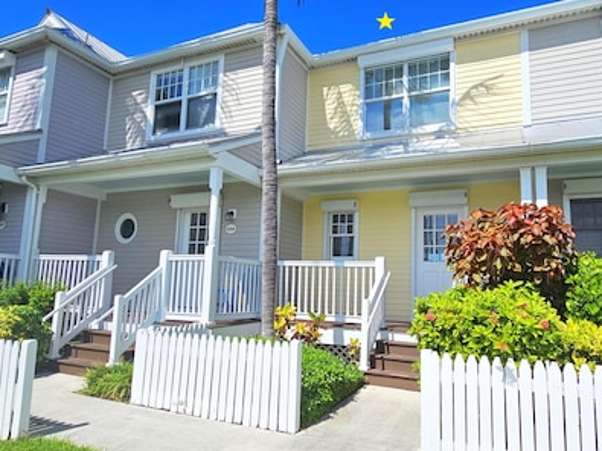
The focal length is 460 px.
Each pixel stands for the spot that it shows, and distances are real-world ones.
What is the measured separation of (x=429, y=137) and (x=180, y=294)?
5.58 metres

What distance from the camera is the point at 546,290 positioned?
5.29 metres

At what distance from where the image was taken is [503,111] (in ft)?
28.5

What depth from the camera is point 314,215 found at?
969cm

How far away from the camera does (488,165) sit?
6.92 meters

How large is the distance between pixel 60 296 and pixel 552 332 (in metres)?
6.74

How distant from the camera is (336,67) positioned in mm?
10431

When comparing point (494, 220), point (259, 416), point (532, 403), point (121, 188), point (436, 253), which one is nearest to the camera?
point (532, 403)

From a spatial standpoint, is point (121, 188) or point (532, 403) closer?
point (532, 403)

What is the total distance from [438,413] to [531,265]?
232 cm

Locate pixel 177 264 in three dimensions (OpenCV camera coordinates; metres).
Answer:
(-1.99, 0.63, 7.60)

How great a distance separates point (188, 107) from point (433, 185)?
228 inches

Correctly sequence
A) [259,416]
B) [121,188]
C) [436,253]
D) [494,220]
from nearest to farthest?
[259,416], [494,220], [436,253], [121,188]

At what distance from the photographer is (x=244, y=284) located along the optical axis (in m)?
8.06

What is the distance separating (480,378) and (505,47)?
7473mm

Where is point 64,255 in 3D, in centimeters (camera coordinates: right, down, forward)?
(-469, 59, 946)

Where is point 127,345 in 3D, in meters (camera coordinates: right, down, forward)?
(-2.49, 1.73, 6.79)

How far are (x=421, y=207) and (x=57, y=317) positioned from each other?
21.1 feet

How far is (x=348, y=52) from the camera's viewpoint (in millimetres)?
10135

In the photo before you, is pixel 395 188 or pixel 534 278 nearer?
pixel 534 278

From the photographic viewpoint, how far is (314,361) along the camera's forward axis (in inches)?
215

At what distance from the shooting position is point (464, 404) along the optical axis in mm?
3771

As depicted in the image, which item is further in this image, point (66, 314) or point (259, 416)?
point (66, 314)
